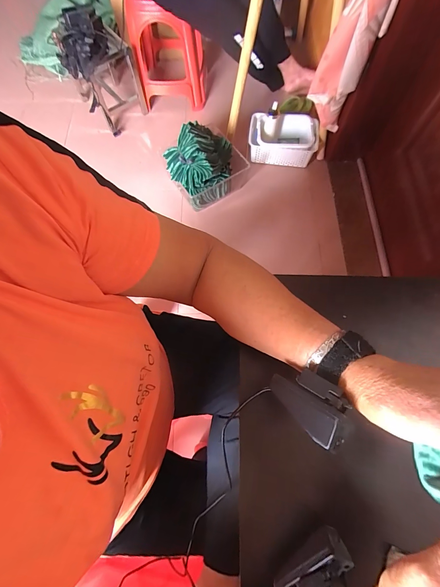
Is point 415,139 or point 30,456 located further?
point 415,139

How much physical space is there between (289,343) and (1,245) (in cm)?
22.8

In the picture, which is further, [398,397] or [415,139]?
[415,139]

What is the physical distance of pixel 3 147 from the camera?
0.565 feet

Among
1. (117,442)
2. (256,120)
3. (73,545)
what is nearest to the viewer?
(73,545)

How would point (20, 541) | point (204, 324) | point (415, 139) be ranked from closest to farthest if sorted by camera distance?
point (20, 541) < point (204, 324) < point (415, 139)

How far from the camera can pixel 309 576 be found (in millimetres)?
244

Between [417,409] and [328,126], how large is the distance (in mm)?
1370

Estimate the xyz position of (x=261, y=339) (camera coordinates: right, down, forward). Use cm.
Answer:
(4.3, 4.7, 29.0)

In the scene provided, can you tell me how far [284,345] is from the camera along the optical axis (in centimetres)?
26.8

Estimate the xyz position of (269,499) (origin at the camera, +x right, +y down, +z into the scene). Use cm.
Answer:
(5.9, 24.6, 34.2)

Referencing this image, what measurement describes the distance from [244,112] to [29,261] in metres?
1.599

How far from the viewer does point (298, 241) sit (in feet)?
4.337

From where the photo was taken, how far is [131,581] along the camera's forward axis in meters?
0.506

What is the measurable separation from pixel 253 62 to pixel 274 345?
1496 mm

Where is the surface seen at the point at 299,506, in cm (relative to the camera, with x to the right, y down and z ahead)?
(9.3, 24.7, 33.2)

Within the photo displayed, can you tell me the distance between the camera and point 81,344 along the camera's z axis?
0.727 feet

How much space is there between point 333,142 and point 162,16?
848 mm

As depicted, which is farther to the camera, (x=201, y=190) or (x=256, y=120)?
(x=256, y=120)

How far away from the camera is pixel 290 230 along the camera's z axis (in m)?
1.342

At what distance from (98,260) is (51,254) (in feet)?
0.135

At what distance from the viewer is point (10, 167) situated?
173mm

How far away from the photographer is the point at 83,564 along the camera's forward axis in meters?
0.223
